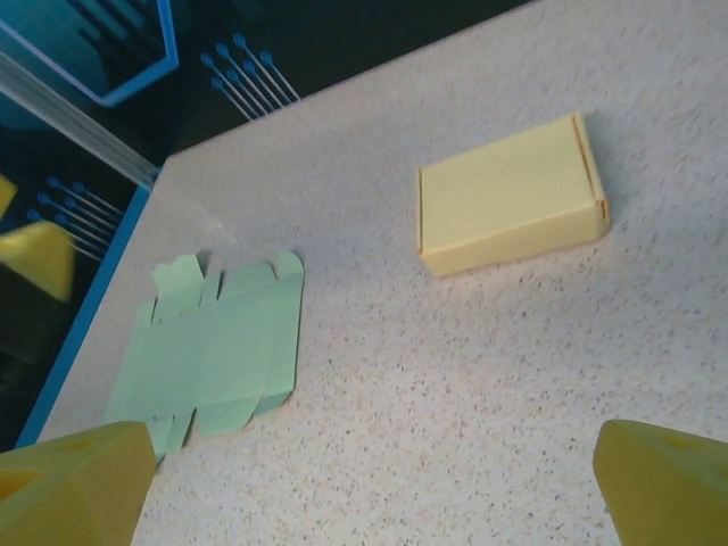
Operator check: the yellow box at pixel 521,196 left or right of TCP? I'd say right.
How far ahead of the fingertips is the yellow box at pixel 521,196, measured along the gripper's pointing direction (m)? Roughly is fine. 0.29 meters along the approach axis.
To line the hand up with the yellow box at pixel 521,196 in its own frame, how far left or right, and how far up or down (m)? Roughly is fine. You'd move 0.12 meters to the right and 0.03 meters down.
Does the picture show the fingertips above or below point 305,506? In the picture, the fingertips are above point 305,506.
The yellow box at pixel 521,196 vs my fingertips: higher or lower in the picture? In the picture, the yellow box at pixel 521,196 appears higher than the fingertips.
